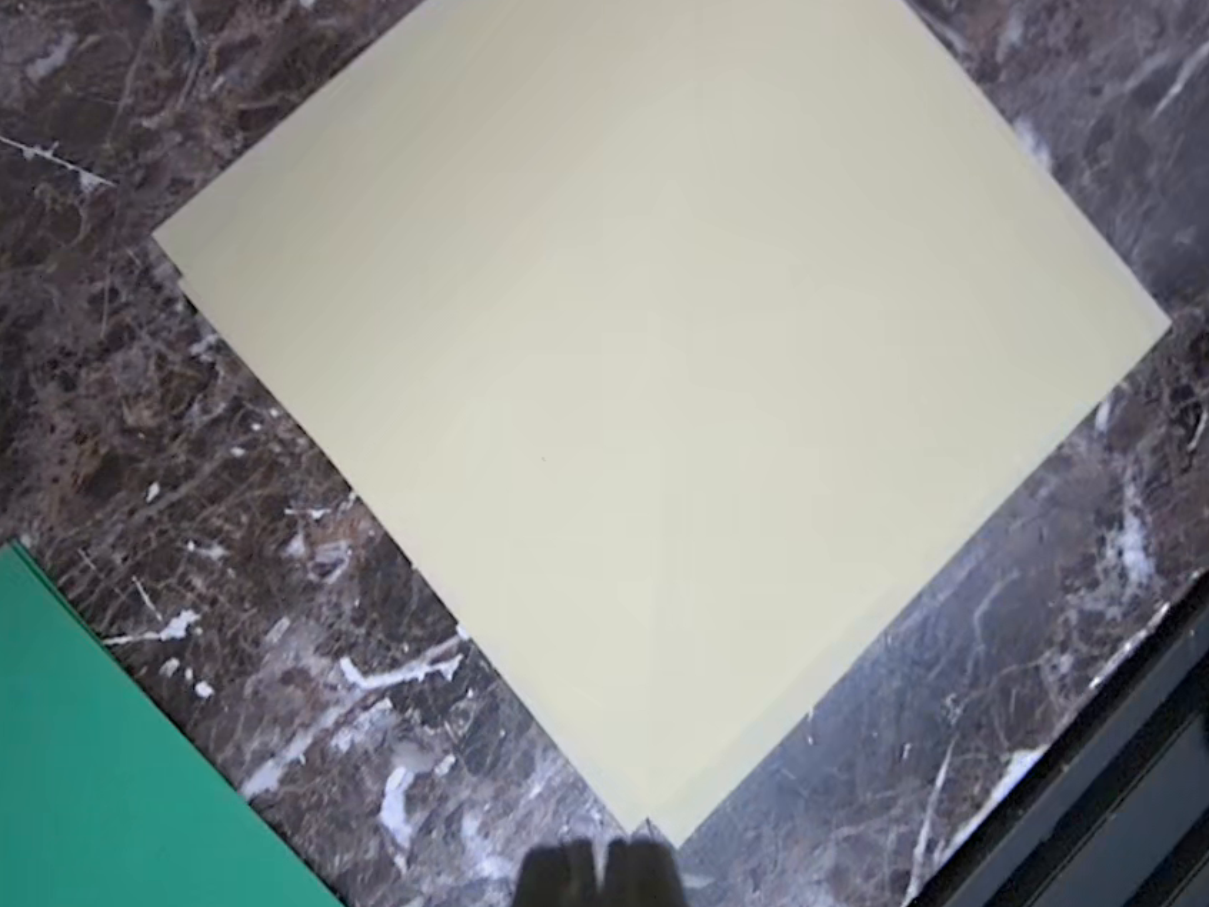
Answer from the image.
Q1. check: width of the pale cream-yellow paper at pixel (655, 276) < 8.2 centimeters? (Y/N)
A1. N

